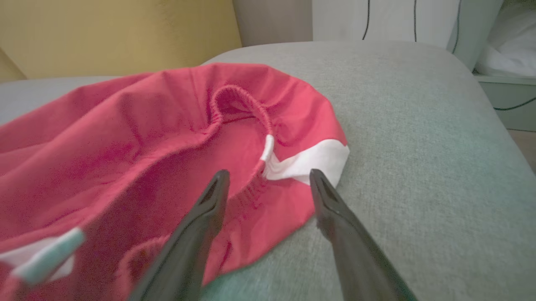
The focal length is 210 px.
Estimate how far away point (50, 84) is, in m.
0.63
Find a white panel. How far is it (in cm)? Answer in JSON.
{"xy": [310, 161], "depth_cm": 12.8}
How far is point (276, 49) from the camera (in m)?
0.39
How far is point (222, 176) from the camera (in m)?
0.10
